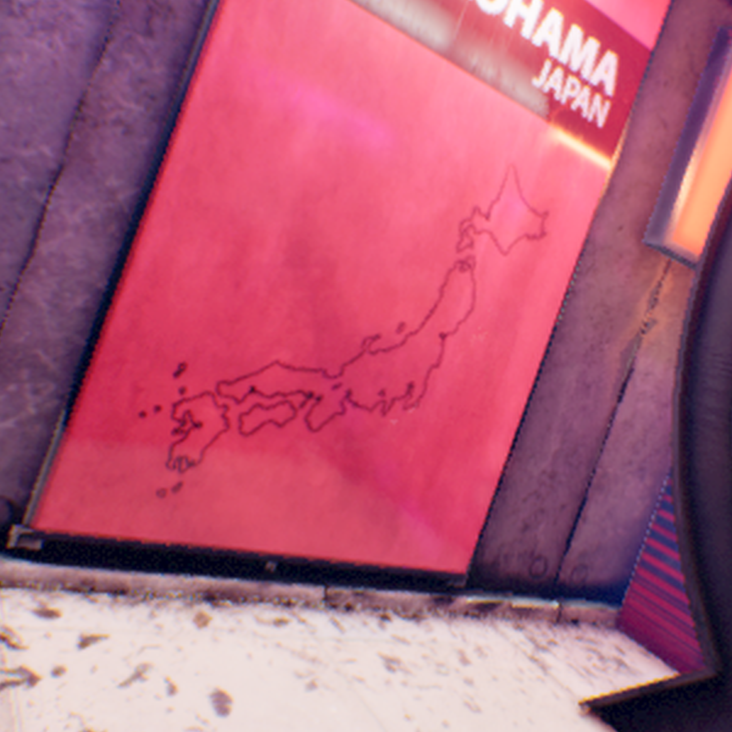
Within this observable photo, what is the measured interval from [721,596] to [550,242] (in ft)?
7.80

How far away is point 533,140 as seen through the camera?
4.71 m

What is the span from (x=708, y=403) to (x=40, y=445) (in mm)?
3509

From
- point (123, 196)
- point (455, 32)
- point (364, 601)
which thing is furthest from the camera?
point (364, 601)

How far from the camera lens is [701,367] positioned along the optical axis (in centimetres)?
438

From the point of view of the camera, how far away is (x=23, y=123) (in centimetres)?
373

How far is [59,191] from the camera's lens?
386 cm

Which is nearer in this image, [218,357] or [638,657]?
[218,357]

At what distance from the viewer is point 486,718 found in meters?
4.06

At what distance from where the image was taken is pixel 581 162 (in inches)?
193

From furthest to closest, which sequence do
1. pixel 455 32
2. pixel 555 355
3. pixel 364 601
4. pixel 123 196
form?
pixel 555 355
pixel 364 601
pixel 455 32
pixel 123 196

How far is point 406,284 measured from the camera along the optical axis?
4569mm

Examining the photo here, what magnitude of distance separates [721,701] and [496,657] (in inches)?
56.4

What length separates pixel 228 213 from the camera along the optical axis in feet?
13.3

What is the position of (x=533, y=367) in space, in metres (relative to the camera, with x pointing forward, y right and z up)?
(5.13, 1.14, 0.00)

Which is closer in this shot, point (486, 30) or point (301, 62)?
point (301, 62)

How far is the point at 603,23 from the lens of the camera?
4.72 metres

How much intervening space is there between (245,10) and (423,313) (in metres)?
1.86

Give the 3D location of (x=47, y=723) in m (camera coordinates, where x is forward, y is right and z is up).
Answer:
(3.16, -1.11, -1.29)

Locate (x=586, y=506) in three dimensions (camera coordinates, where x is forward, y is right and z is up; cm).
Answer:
(587, 173, -108)

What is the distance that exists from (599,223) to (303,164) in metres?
2.27

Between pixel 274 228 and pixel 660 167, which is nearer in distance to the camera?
pixel 274 228

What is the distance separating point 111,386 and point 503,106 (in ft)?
8.73
